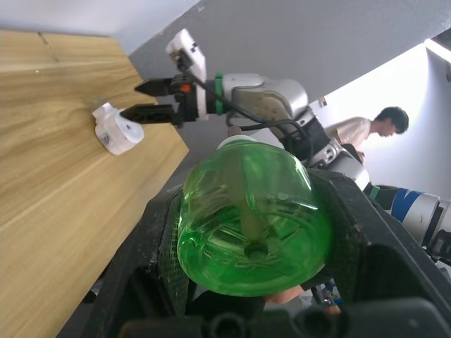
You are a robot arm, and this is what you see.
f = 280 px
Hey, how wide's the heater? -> 1.7 inches.
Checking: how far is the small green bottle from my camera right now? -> 2.9 inches.
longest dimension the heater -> 2.9 inches.
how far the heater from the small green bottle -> 13.4 inches.
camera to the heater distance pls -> 14.6 inches.
